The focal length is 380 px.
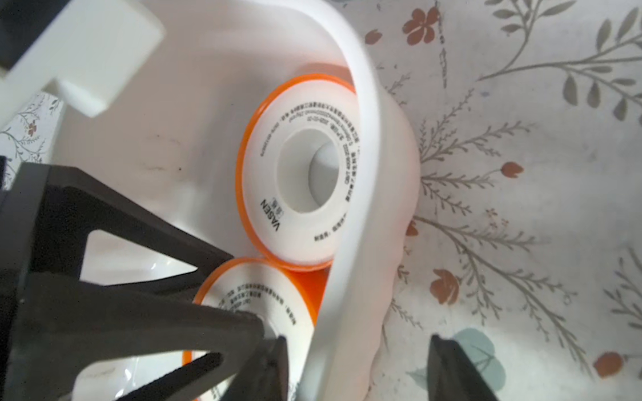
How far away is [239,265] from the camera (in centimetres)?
16.6

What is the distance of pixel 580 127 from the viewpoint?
0.122 m

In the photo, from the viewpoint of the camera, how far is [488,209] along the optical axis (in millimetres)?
138

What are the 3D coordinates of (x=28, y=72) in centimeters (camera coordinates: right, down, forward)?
(-6.8, -2.9, 9.4)

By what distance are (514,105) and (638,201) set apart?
0.158 ft

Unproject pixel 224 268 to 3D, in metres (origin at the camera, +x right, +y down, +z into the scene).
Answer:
(-0.039, 0.025, 0.170)

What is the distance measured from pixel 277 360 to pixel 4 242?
7.7cm

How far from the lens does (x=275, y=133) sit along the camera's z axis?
164 mm

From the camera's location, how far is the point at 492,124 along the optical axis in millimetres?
139

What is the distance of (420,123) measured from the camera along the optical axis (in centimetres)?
15.5

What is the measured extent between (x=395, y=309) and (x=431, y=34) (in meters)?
0.107

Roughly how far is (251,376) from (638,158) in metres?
0.126

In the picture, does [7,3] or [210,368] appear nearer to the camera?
[7,3]

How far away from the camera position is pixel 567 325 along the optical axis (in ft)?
0.402

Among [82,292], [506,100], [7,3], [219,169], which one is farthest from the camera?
[219,169]

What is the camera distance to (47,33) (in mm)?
92

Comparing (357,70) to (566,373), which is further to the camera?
(566,373)

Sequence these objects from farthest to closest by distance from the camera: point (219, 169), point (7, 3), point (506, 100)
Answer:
point (219, 169) > point (506, 100) > point (7, 3)

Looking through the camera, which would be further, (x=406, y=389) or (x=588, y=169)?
(x=406, y=389)

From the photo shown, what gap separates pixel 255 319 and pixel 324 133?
0.073 m

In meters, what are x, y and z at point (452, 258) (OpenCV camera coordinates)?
(0.050, 0.020, 0.145)

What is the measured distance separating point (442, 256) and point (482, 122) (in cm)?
5.0

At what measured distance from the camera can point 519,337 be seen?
0.131 metres
